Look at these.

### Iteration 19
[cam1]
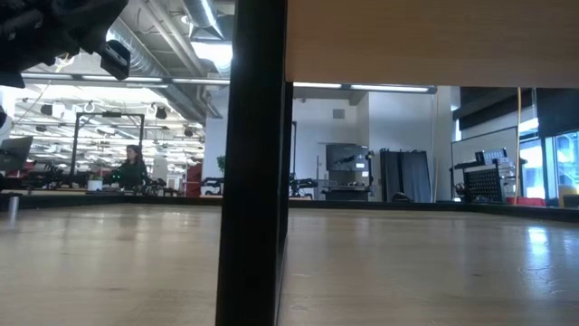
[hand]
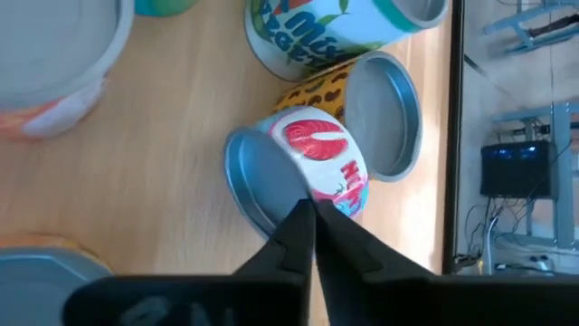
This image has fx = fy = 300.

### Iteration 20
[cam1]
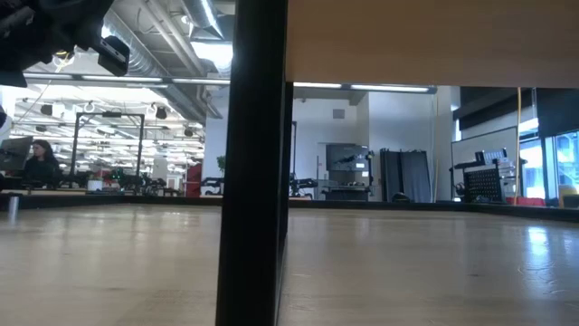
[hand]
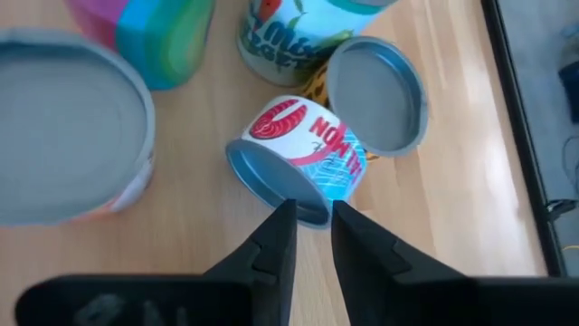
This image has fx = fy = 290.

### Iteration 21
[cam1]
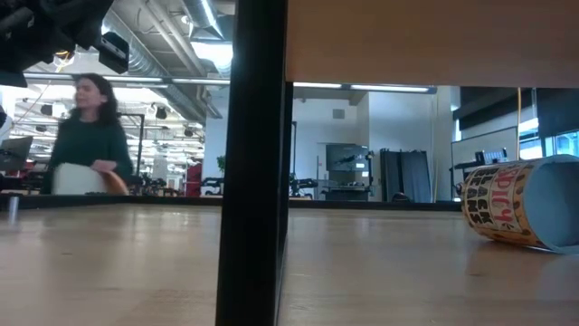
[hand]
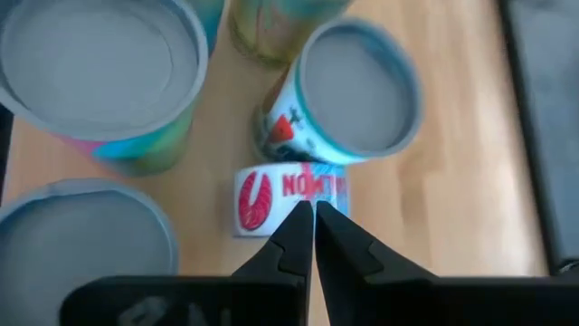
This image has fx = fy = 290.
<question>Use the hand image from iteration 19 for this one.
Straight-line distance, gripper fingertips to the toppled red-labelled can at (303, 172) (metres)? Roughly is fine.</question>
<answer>0.02 meters</answer>
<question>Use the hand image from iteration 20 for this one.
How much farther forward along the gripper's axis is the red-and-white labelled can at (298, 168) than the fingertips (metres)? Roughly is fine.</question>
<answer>0.01 meters</answer>
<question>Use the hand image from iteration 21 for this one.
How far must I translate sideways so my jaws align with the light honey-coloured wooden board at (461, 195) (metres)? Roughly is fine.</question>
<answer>0.26 meters right</answer>
